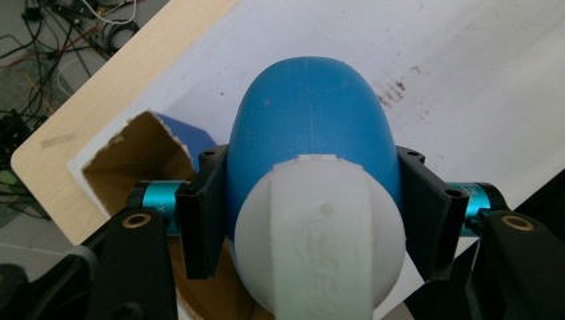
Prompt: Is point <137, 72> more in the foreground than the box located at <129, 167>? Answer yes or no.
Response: No

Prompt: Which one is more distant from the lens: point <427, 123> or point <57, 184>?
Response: Point <57, 184>

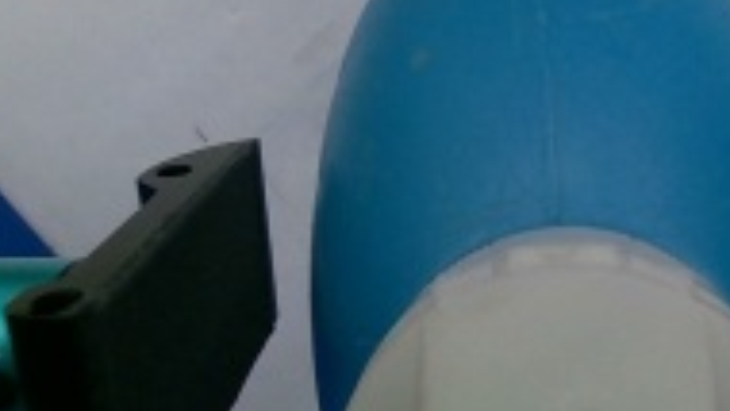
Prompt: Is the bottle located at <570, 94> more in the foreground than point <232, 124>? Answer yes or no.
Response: Yes

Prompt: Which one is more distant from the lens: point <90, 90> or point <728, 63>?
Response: Point <90, 90>

